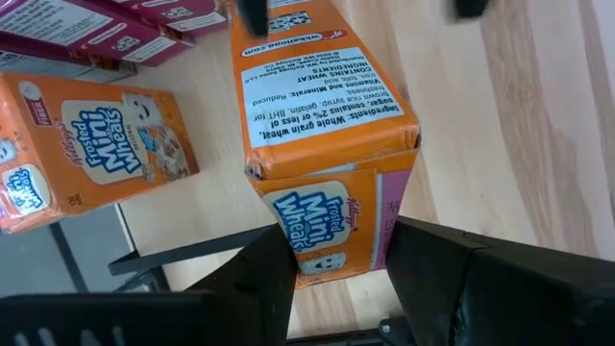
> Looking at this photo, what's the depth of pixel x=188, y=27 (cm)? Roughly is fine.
~22 cm
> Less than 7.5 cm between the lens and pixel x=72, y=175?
no
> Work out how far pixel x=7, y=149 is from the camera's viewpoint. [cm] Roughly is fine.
~15 cm
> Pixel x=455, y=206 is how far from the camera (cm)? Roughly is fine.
~37 cm
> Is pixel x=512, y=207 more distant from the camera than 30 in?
no
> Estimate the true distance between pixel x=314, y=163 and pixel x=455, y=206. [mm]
~351 mm
